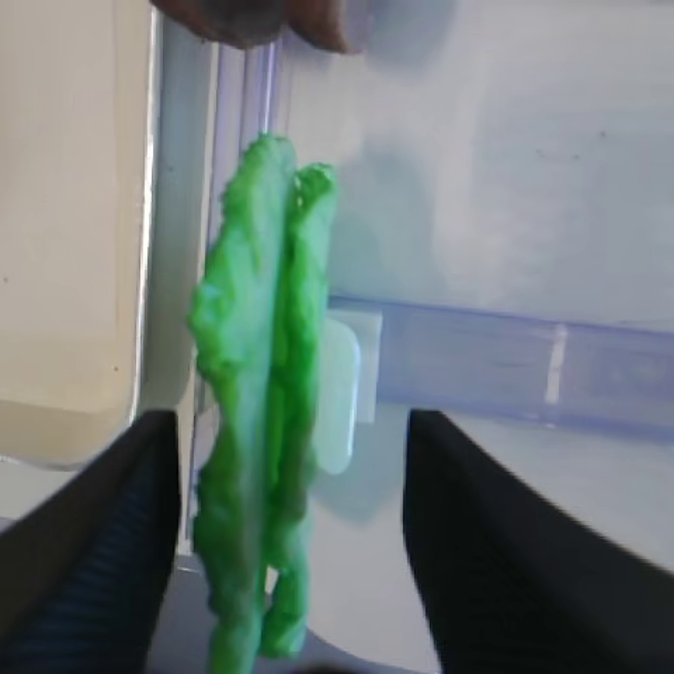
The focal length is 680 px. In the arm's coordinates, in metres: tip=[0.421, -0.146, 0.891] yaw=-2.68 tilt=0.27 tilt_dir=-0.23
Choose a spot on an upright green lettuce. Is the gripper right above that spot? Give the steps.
Upright green lettuce: at (260, 407)
Where the gripper would land: (292, 504)
Error right in the picture ~ -0.005 m
Error up in the picture ~ 0.018 m
Picture right, in the arm's axes = (cos(yaw), sin(yaw)) = (cos(-2.68), sin(-2.68)) = (-0.895, -0.445)
Picture up, in the arm's axes = (-sin(yaw), cos(yaw)) = (0.445, -0.895)
Move = error right * picture right + error up * picture up = -0.005 * (-0.895, -0.445) + 0.018 * (0.445, -0.895) = (0.012, -0.014) m
Goal = tip + move = (0.421, -0.146) + (0.012, -0.014) = (0.433, -0.160) m
Distance to move = sqrt(0.012**2 + (-0.014)**2) = 0.018 m
Lined up (within 0.02 m)? 0.018 < 0.02, so yes
